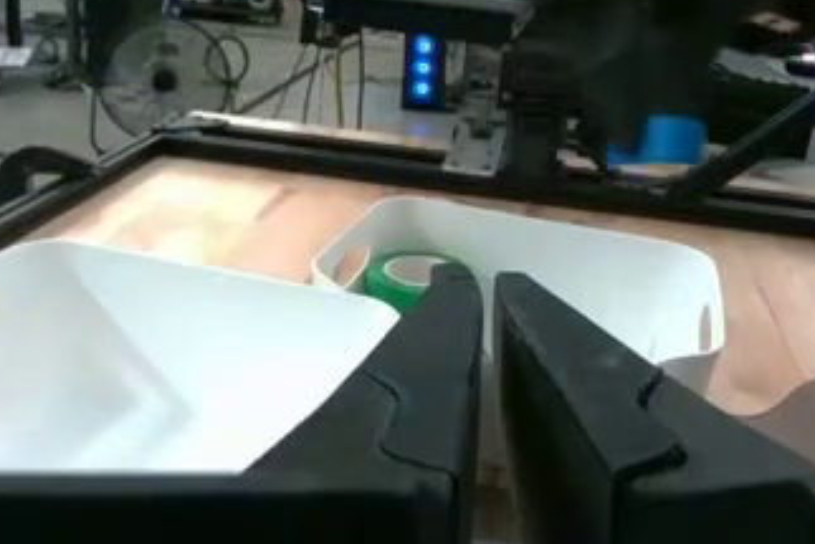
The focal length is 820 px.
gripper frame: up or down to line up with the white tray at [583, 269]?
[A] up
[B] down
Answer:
B
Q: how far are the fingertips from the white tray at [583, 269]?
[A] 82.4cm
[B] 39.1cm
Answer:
B
